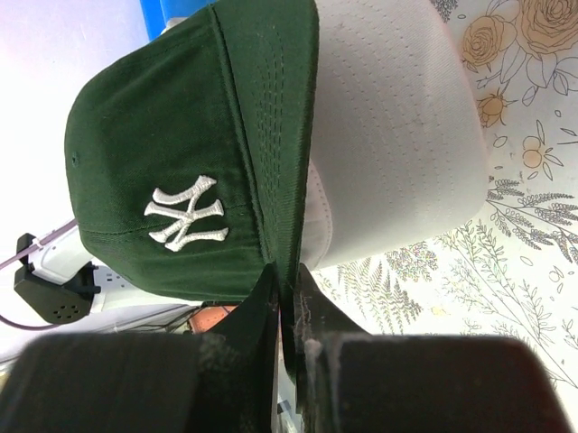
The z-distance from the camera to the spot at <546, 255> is 198 mm.
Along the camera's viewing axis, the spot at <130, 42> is 756 mm out.
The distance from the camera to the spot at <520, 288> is 218 mm.
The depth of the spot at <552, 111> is 178 mm.
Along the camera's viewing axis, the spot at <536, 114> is 186 mm out.
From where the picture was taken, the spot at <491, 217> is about 226 mm away.
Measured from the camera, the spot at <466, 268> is 255 mm away.
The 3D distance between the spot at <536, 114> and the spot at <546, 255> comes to 79 mm.
